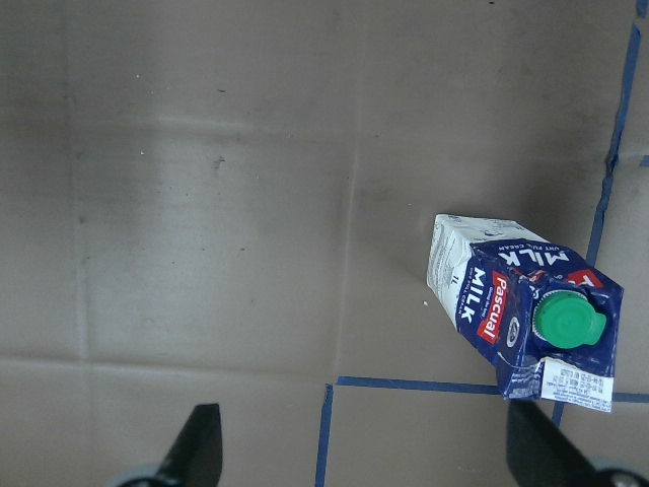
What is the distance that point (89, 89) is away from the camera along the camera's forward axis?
1.317ft

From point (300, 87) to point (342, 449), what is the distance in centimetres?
36.0

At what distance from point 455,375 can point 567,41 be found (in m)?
0.320

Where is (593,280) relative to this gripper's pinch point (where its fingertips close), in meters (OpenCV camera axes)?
(0.145, -0.037, 0.115)

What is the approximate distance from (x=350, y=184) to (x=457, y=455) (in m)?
0.305

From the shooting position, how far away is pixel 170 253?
0.437 metres

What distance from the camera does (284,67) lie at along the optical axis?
1.307 ft

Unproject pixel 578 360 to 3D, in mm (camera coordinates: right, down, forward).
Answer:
(142, 65, 264)

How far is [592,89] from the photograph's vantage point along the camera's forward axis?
0.404 m

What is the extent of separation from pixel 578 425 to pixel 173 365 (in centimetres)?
41.7

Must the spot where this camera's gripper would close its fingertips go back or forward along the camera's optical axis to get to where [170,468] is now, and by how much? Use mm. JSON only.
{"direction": "back", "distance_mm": 49}

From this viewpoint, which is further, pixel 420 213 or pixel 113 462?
pixel 113 462

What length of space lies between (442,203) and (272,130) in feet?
0.544

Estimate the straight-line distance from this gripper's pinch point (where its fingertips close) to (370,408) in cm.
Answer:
33.6

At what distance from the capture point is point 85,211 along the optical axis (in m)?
0.427

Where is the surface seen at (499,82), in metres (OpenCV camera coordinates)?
(0.149, -0.139, 0.403)

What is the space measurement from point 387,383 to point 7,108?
42.9 cm

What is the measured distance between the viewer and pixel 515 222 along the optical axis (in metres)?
0.422

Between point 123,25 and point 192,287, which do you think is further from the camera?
point 192,287

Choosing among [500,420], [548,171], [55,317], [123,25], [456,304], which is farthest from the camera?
[500,420]

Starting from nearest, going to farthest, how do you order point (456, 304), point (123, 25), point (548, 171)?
point (456, 304) < point (123, 25) < point (548, 171)

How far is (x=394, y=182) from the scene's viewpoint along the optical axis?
42.3 cm

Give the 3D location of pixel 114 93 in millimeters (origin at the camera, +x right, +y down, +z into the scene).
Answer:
(-181, -130, 402)

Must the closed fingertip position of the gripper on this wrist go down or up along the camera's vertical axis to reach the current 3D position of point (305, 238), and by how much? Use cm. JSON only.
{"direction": "up", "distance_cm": 6.3}

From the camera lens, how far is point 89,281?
444 millimetres

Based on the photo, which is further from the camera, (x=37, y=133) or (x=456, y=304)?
(x=37, y=133)

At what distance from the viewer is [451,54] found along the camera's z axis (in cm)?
39.7
